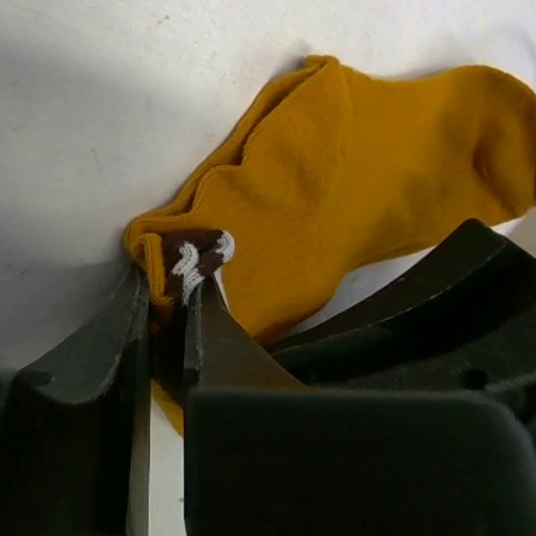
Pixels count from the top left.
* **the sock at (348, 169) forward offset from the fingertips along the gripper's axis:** 6.2 centimeters
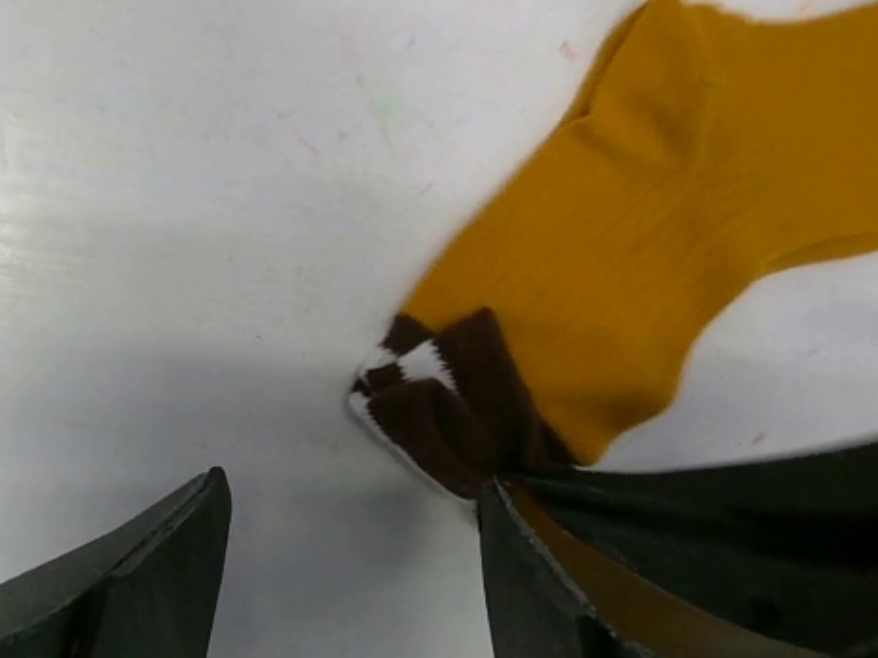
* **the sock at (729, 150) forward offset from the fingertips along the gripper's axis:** 12.9 centimeters
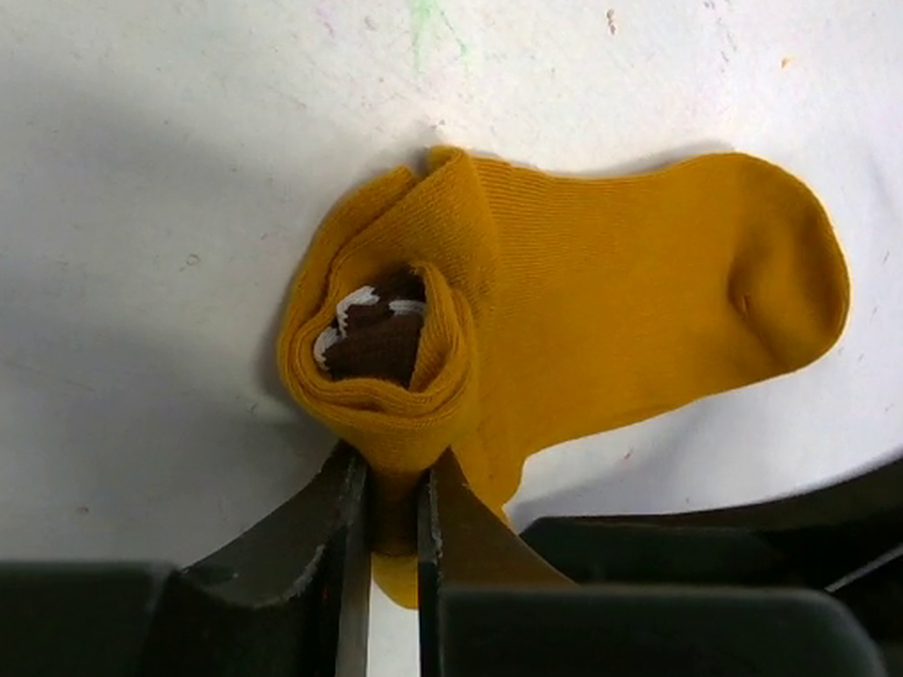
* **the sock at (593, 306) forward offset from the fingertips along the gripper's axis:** 6.0 centimeters
